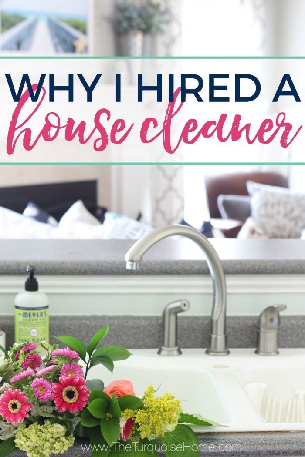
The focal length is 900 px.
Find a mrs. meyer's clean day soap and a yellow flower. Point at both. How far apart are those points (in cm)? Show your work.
Mrs. meyer's clean day soap: at (31, 312), depth ≈ 177.2 cm
Yellow flower: at (157, 414), depth ≈ 145.3 cm
Gap in the image plane ≈ 28.0 cm
Depth gap = 177.2 - 145.3 = 31.9 cm
Straight-line distance = √(gap in the image plane² + depth gap²) = √(28.0² + 31.9²) = 42.4 cm
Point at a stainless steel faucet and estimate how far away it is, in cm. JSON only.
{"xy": [214, 272], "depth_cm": 178.8}
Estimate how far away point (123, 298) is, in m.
1.878
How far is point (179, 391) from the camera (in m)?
1.781
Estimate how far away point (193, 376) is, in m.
1.789
